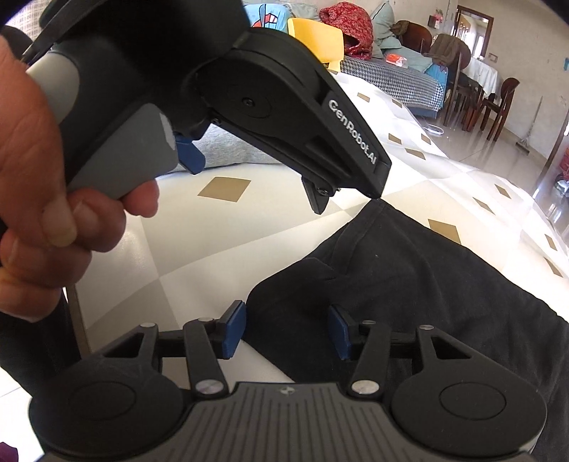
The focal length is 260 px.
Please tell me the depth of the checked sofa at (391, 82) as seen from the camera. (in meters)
About 1.207 meters from the camera.

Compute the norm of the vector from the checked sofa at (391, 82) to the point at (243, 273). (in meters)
~1.527 meters

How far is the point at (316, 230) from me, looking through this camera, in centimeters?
Depth: 23.6 centimeters.

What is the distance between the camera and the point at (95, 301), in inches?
Somewhere near 6.1 inches.

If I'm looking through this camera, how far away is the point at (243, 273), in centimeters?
Depth: 19.1 centimeters.

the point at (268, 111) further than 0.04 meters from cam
yes

